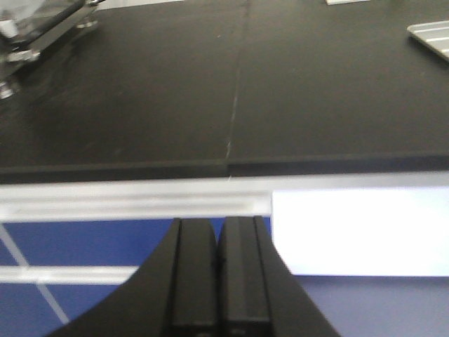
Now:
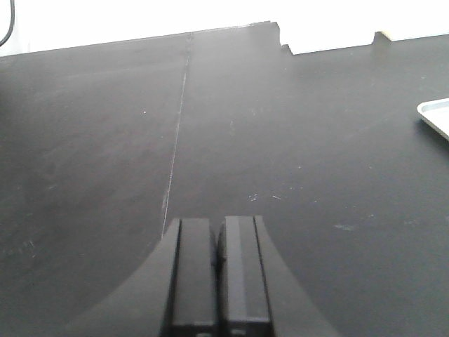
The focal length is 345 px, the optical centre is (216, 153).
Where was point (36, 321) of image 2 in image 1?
[172, 110]
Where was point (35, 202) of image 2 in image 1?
[156, 74]
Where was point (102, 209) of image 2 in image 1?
[199, 76]
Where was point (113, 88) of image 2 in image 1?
[193, 25]
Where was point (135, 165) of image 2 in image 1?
[215, 59]
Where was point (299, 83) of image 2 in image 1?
[330, 19]
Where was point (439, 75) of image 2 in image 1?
[434, 14]
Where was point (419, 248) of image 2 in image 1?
[387, 84]
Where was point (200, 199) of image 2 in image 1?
[259, 71]
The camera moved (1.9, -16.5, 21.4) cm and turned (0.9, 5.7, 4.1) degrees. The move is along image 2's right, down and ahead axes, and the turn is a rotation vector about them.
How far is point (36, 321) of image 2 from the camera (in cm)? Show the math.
Same point in image 1: (172, 110)
Lens distortion: small
With the camera's turn undone = (172, 110) rotated by (-0.9, -5.7, -4.1) degrees = (134, 119)
Shift in y = 119 - 321 = -202 px
Pixels from centre = 119 - 153 = -34 px
Depth = (focal length × move down - pixels from centre × move ahead) / shift = (345 × (-16.5) - (-34) × 21.4) / (-202) = (-5692.5 - (-727.6)) / (-202) = -4964.9 / (-202) = 24.6 cm
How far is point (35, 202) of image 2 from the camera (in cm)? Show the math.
Same point in image 1: (156, 74)
Lens distortion: small
With the camera's turn undone = (156, 74) rotated by (-0.9, -5.7, -4.1) degrees = (115, 84)
Shift in y = 84 - 202 = -118 px
Pixels from centre = 84 - 153 = -69 px
Depth = (focal length × move down - pixels from centre × move ahead) / shift = (345 × (-16.5) - (-69) × 21.4) / (-118) = (-5692.5 - (-1476.6)) / (-118) = -4215.9 / (-118) = 35.7 cm
